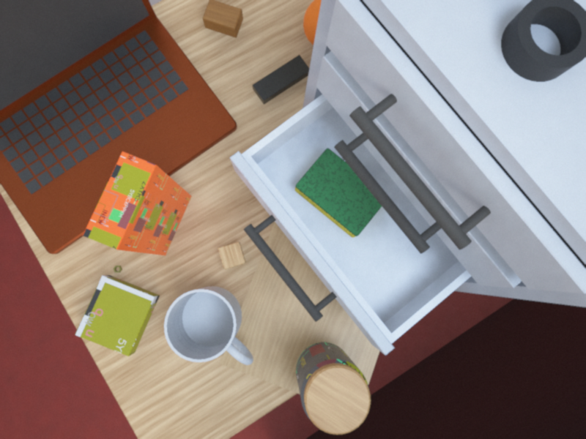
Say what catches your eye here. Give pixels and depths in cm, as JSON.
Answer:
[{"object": "jar", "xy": [332, 388], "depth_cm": 44.2}, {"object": "laptop", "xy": [92, 106], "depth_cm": 59.3}, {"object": "block", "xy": [231, 255], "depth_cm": 57.0}, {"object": "mug", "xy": [206, 325], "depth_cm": 57.0}]

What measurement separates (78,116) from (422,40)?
50.6 cm

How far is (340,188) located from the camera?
18.71 inches

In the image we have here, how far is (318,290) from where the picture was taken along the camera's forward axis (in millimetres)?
587

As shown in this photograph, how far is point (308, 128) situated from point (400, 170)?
0.747 feet

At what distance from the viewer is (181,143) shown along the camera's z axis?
23.35 inches

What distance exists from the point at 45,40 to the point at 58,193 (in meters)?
0.20

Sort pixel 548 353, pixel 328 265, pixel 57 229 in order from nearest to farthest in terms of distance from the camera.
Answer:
pixel 328 265 → pixel 57 229 → pixel 548 353

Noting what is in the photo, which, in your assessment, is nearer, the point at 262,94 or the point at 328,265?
the point at 328,265

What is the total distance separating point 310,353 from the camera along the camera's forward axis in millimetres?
530

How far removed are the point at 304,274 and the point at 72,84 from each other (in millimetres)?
429

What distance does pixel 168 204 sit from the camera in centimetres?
50.7

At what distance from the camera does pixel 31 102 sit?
59.1cm

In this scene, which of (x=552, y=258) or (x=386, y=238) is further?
(x=386, y=238)

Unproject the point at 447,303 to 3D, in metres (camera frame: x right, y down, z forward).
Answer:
(0.481, 0.262, 1.294)

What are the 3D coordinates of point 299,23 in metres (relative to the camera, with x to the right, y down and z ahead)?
(0.011, -0.301, 0.636)

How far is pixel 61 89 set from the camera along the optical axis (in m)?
0.59

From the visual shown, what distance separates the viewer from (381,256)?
1.631 feet
